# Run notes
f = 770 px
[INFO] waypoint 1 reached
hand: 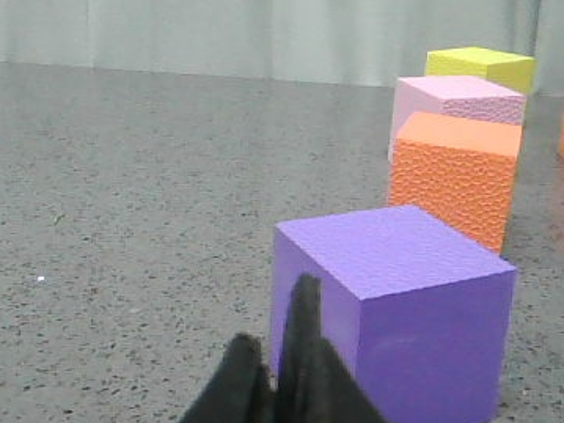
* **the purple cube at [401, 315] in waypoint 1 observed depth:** 23.1 cm
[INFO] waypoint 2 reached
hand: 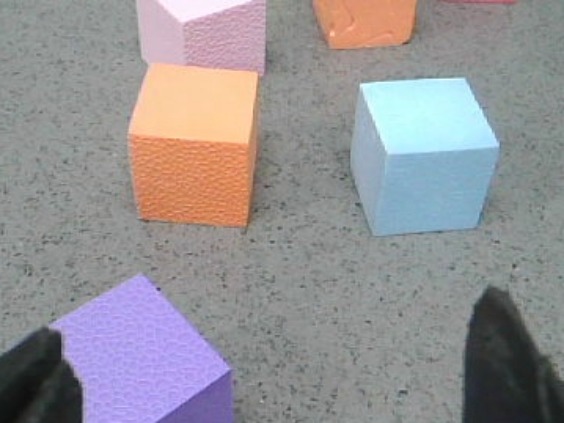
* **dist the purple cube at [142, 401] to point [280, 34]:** 34.5 cm
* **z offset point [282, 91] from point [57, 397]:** 40.1 cm
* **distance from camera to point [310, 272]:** 39.2 cm
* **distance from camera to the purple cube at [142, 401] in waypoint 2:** 26.9 cm
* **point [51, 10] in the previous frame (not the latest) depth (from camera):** 75.7 cm
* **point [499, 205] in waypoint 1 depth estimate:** 37.3 cm
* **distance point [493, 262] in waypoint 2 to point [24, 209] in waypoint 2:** 25.1 cm
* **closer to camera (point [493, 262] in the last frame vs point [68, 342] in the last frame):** Point [68, 342] in the last frame
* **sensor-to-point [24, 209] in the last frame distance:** 41.6 cm
